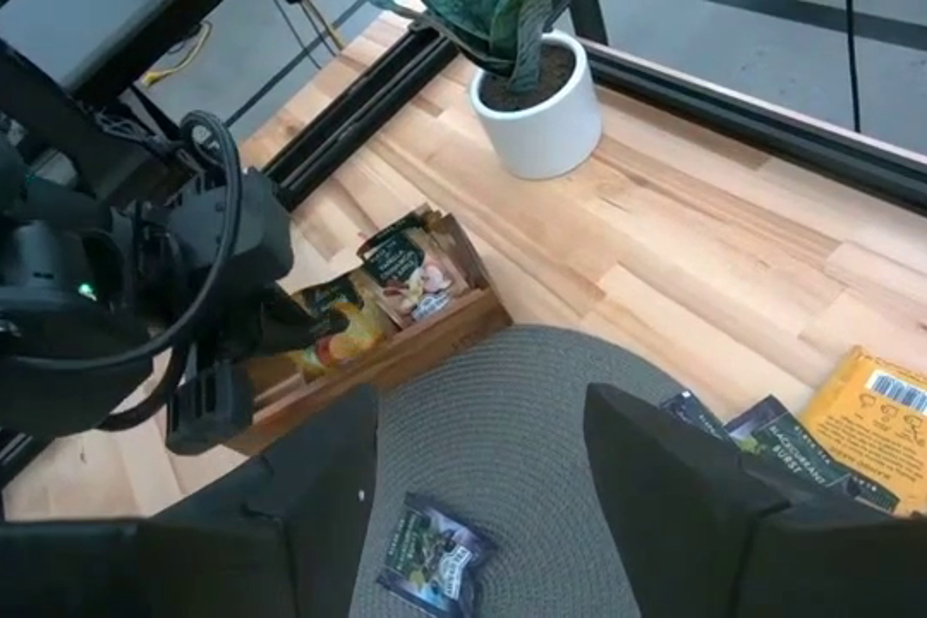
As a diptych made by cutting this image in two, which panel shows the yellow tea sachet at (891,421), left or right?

right

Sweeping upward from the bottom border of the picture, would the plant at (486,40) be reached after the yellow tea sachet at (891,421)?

yes

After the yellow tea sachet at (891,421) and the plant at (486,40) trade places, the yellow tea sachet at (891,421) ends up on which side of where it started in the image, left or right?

left

